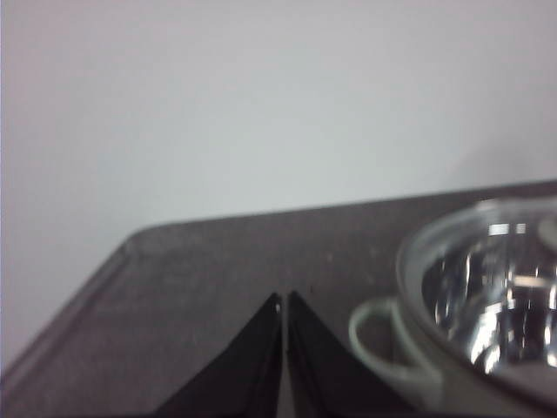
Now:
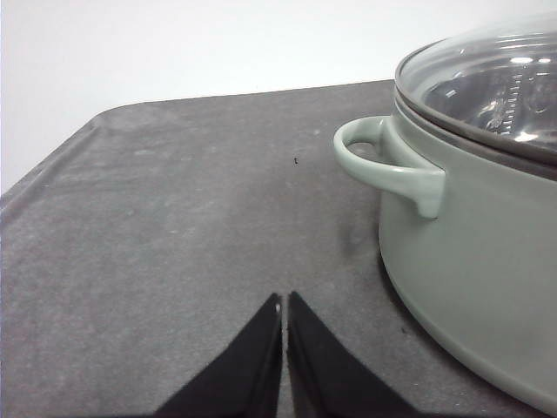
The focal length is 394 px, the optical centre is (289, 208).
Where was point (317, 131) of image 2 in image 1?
[330, 256]
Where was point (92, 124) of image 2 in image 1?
[125, 248]
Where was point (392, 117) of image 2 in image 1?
[397, 305]
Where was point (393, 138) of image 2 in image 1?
[399, 330]
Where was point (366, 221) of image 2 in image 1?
hidden
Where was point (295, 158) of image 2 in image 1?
[310, 286]
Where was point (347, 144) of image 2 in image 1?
[360, 329]
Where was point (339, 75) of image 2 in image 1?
[348, 196]
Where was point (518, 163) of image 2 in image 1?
[494, 387]
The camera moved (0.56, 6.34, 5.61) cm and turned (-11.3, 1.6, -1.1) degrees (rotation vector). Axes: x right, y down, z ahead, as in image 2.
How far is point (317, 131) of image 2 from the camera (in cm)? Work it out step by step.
In image 1: (330, 256)
Lens distortion: small
Without the rotation = (330, 256) rotated by (11.3, -1.6, 1.1) degrees = (319, 179)
Disparity in y = 179 - 131 = 48 px
Pixels from centre = 179 - 208 = -29 px
Depth = (focal length · move down - pixels from centre · move ahead) / disparity = (394 · 6.34 - (-29) · 5.61) / 48 = (2497.96 - (-162.69)) / 48 = 2660.65 / 48 = 55.4 cm
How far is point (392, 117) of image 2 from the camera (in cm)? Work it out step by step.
In image 1: (397, 305)
Lens distortion: small
Without the rotation = (397, 305) rotated by (11.3, -1.6, 1.1) degrees = (381, 227)
Disparity in y = 227 - 117 = 110 px
Pixels from centre = 227 - 208 = 19 px
Depth = (focal length · move down - pixels from centre · move ahead) / disparity = (394 · 6.34 - 19 · 5.61) / 110 = (2497.96 - 106.59) / 110 = 2391.37 / 110 = 21.7 cm
